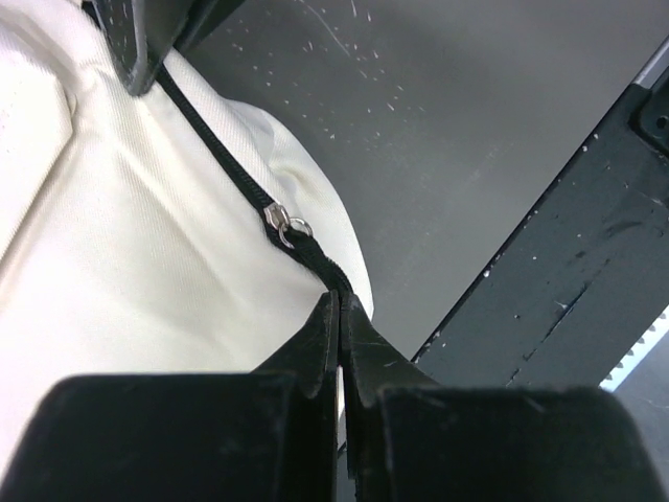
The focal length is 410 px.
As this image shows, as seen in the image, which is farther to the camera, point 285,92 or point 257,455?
point 285,92

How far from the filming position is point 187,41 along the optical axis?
5.55 inches

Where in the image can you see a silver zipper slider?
(277, 221)

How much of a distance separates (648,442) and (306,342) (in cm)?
32.9

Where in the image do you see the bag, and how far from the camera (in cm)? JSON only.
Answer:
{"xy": [137, 273], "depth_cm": 21.0}

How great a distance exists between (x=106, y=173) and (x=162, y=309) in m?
0.074

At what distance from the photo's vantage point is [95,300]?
21.4cm

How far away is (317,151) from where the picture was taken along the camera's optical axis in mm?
265

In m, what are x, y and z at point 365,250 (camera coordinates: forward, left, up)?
(0.276, -0.017, 0.001)

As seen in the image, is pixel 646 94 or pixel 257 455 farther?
pixel 646 94

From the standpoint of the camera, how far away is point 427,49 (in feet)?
0.835

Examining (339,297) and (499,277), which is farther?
(499,277)

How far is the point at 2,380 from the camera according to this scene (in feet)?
0.742

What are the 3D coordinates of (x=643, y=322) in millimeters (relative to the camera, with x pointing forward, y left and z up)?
(280, -211, -49)

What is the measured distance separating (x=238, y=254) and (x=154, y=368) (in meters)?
0.082

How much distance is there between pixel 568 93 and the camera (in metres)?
0.259

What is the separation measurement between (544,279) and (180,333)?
234mm

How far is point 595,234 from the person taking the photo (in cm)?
27.1

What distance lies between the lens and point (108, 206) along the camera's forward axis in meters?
0.203
